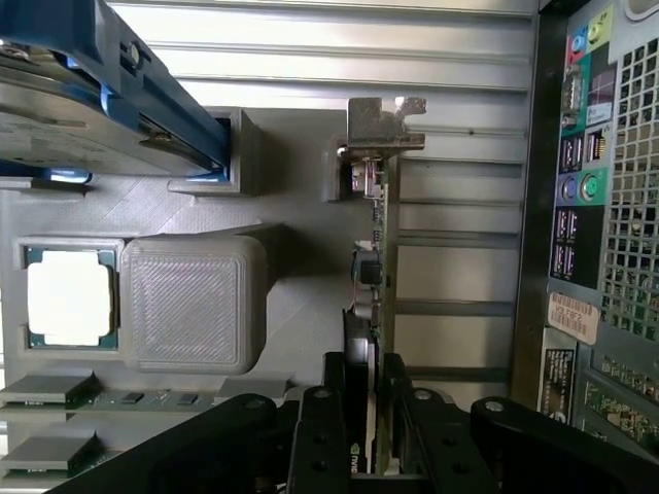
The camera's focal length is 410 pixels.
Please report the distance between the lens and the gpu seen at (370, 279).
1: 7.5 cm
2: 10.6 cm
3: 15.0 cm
3
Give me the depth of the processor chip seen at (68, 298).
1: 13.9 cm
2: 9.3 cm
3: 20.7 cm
3
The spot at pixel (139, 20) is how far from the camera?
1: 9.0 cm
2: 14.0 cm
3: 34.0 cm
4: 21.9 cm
4
